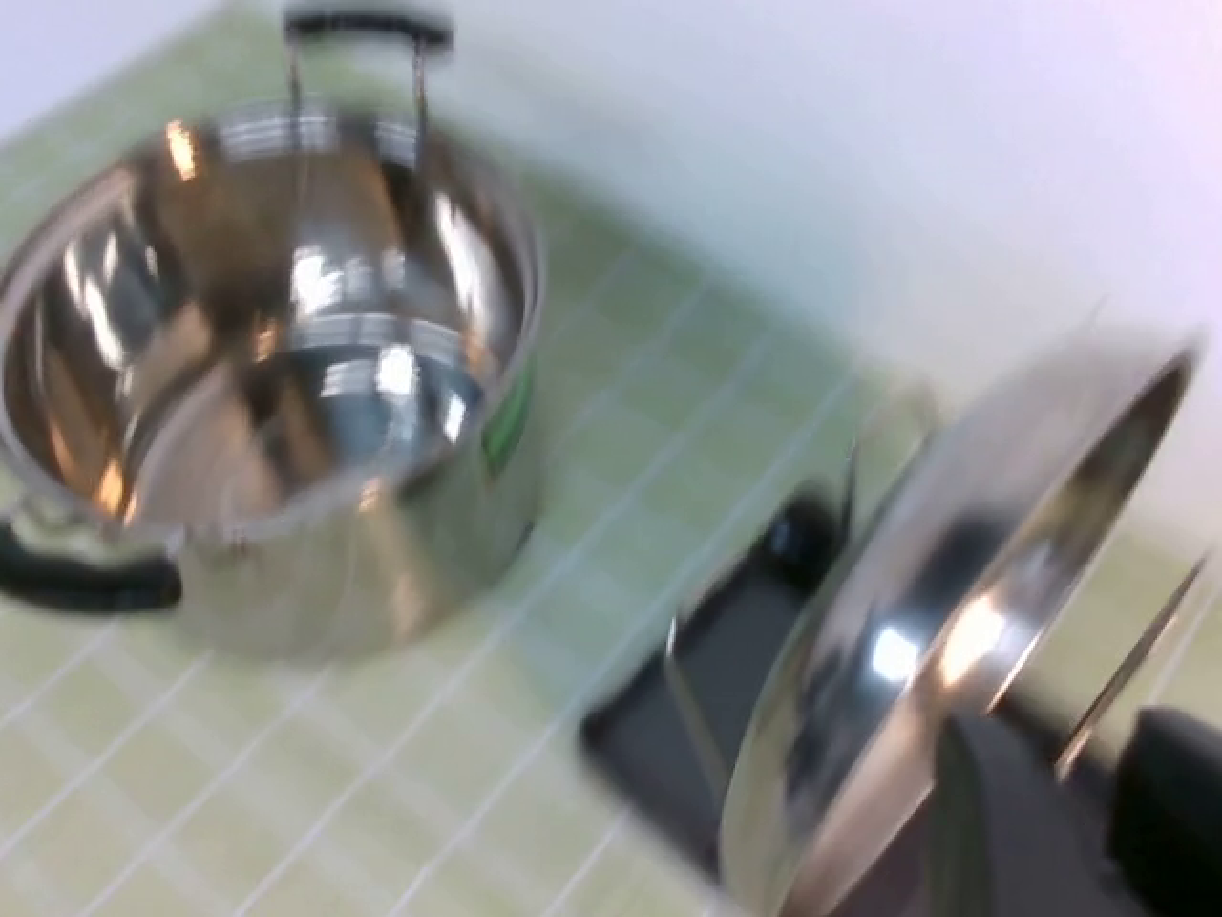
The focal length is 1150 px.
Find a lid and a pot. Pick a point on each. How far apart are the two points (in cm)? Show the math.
Lid: at (944, 597), depth ≈ 25.0 cm
Pot: at (270, 329), depth ≈ 59.8 cm
Offset across the image ≈ 26.7 cm
Depth offset = 59.8 - 25.0 = 34.8 cm
Distance = √(offset across the image² + depth offset²) = √(26.7² + 34.8²) = 43.9 cm
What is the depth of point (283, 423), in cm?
58.5
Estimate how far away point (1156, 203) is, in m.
0.447
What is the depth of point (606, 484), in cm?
59.5
